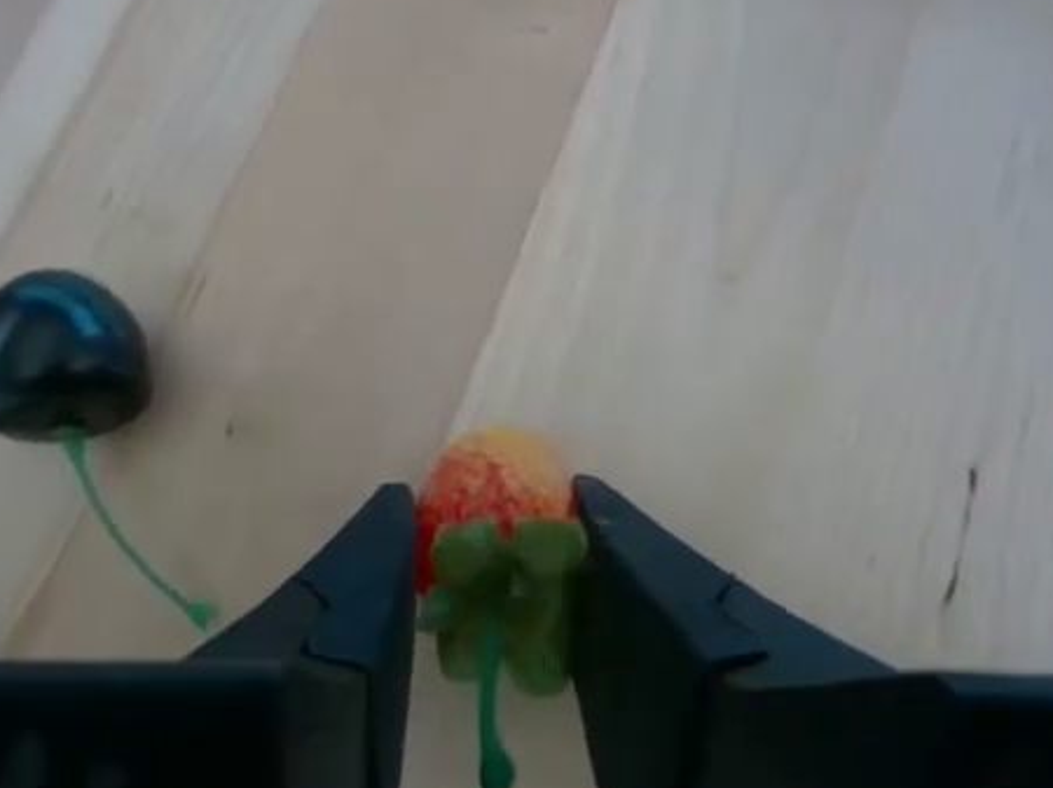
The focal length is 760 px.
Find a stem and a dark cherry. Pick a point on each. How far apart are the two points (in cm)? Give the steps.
Stem: pixel (202, 613), depth ~ 10.3 cm
Dark cherry: pixel (54, 372), depth ~ 9.5 cm
Gap in the image plane ~ 3.6 cm
Depth gap = 10.3 - 9.5 = 0.8 cm
Distance = sqrt(gap in the image plane**2 + depth gap**2) = sqrt(3.6**2 + 0.8**2) = 3.7 cm
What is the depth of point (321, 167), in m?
0.116
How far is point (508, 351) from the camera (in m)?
0.109
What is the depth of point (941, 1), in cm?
11.6
